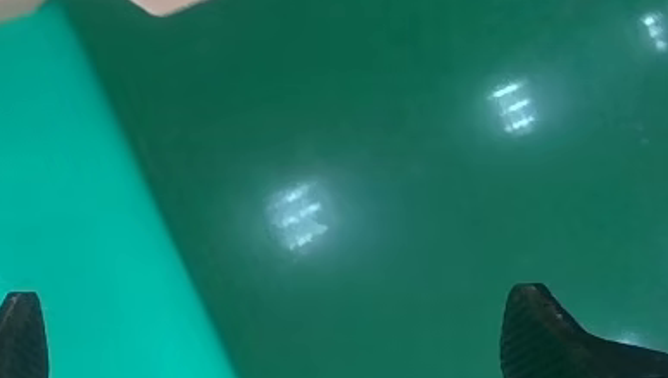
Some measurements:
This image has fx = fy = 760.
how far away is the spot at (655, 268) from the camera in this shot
approximately 24.5 inches
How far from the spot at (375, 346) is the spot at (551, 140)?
approximately 8.3 inches
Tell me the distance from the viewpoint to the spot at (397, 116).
approximately 20.9 inches
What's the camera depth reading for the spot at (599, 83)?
approximately 24.3 inches
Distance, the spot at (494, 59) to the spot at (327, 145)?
approximately 6.0 inches
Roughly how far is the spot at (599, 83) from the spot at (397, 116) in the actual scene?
approximately 7.1 inches
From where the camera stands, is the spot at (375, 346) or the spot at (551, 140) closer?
the spot at (375, 346)
